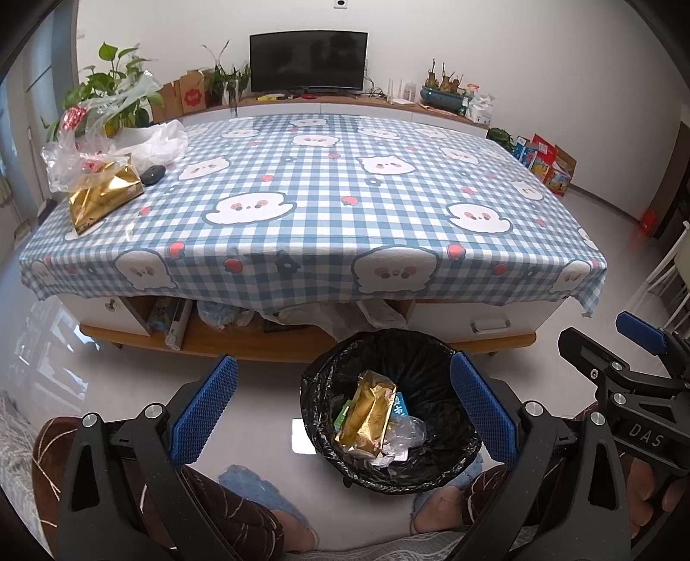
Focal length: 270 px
- relative depth the point at <151, 373> wrt the point at <365, 246>: 0.306 m
- estimated depth of the point at <417, 232>: 0.319 m
- range the point at <227, 379> to the point at <151, 373>: 0.757 m
